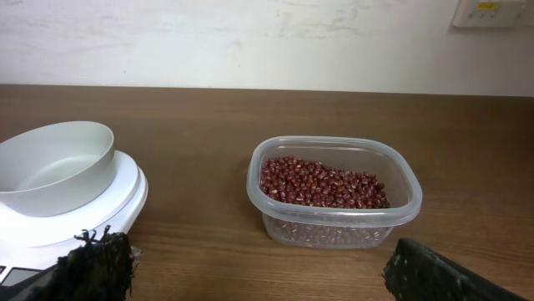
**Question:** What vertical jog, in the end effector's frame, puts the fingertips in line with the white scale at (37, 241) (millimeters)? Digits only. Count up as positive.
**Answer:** -109

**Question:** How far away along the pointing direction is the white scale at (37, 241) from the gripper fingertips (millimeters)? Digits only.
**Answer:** 118

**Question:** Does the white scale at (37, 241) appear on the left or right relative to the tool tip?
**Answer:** left

